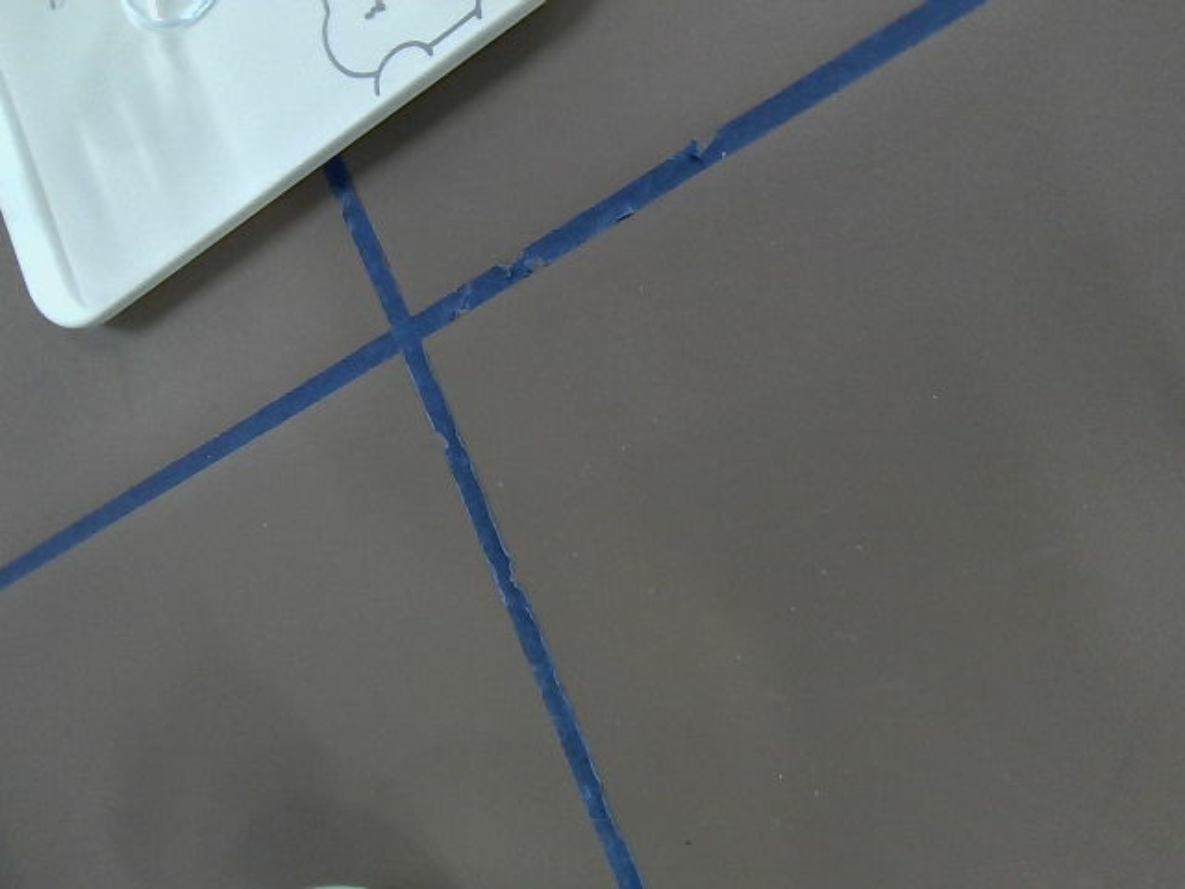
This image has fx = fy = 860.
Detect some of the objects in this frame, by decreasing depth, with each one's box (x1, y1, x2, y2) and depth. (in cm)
white plastic tray: [0, 0, 543, 326], 38.5 cm
blue tape: [326, 157, 642, 889], 31.9 cm
blue tape: [415, 0, 989, 337], 26.4 cm

